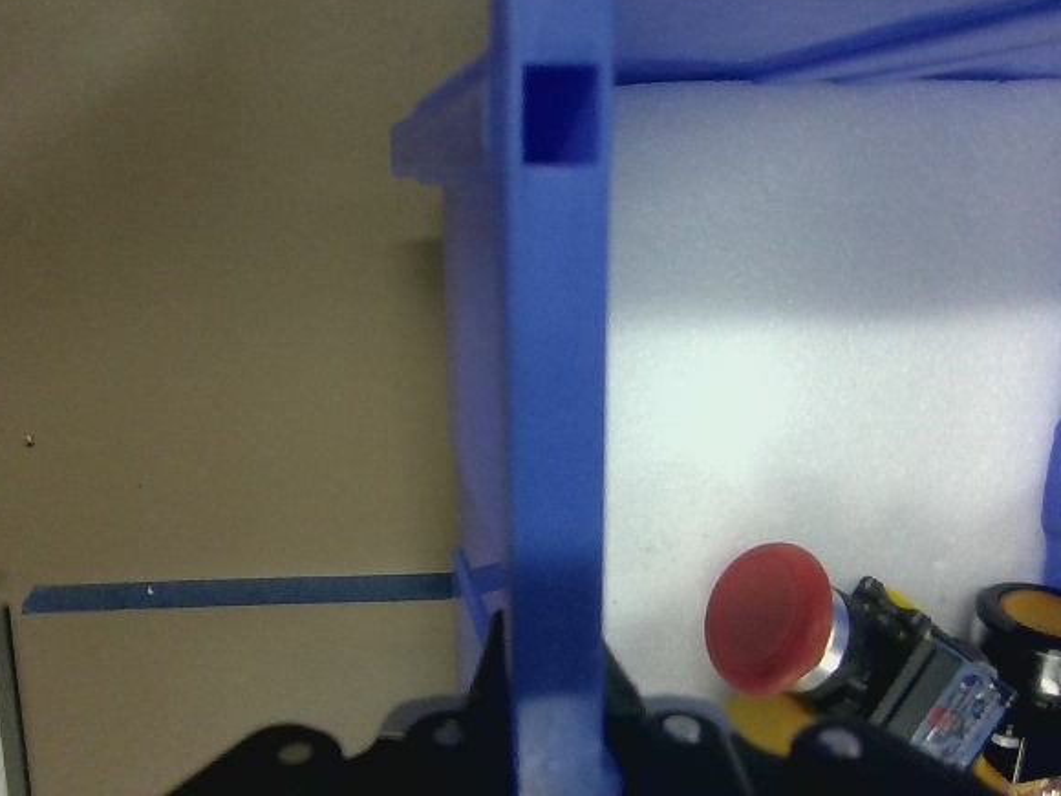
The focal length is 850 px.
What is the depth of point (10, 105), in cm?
26.2
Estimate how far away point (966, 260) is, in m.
0.223
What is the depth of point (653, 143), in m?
0.203
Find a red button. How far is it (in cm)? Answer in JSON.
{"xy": [771, 635], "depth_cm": 21.5}
